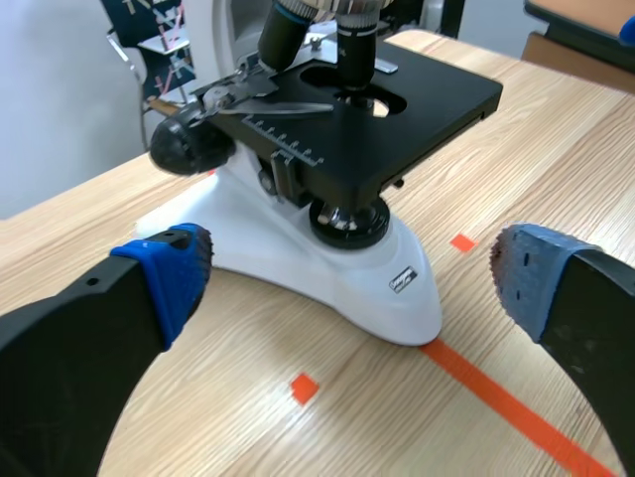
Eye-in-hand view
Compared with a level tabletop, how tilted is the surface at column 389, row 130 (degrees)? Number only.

2

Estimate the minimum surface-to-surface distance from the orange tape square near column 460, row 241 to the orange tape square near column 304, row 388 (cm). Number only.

19.7

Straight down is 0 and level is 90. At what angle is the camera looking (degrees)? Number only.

42

